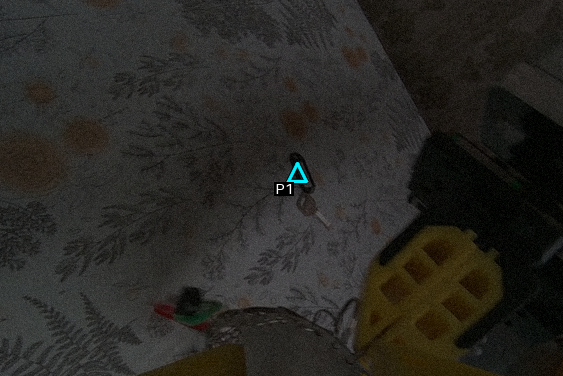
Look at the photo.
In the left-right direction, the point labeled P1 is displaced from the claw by 1 centimetre to the left.
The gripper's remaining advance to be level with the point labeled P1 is 31 centimetres.
